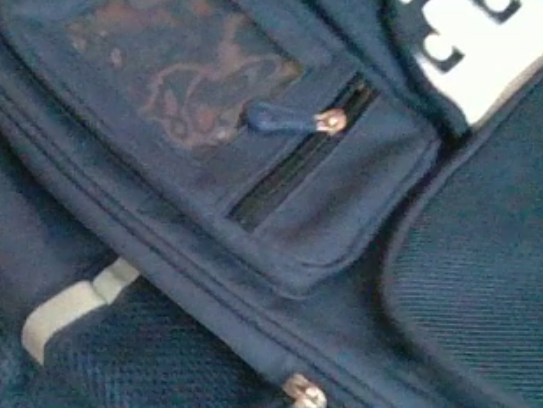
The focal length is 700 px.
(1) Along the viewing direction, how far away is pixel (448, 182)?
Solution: approximately 29.6 cm
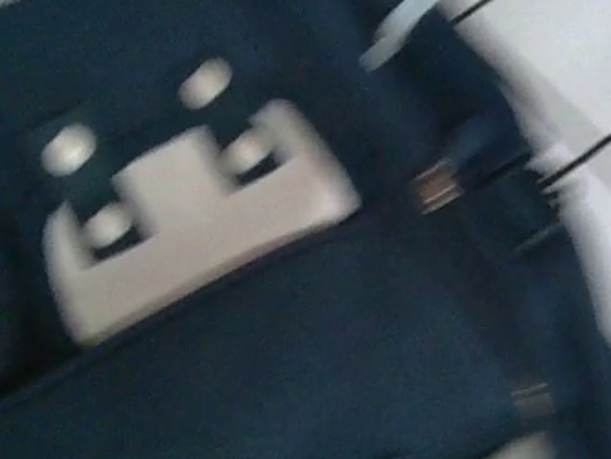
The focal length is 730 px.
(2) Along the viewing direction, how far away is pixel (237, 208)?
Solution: approximately 26.7 cm
